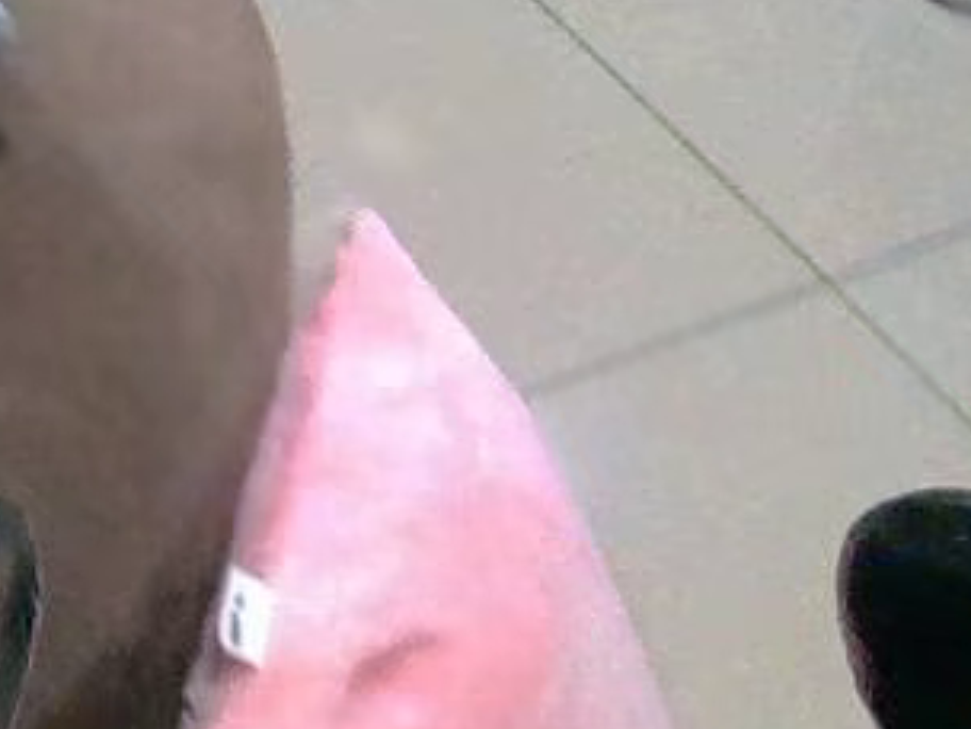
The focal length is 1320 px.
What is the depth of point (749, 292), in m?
1.026
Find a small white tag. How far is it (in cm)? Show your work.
Location: (247, 596)
Edges: (237, 660), (253, 578)
Size in the image = sqrt((253 - 237)**2 + (660 - 578)**2) = 84 px
Physical size ~ 2.9 cm
Depth = focal length * physical size / size in the image = 1320 * 2.9 / 84 = 45.6 cm
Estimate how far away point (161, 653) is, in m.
0.456
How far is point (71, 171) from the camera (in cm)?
48.6
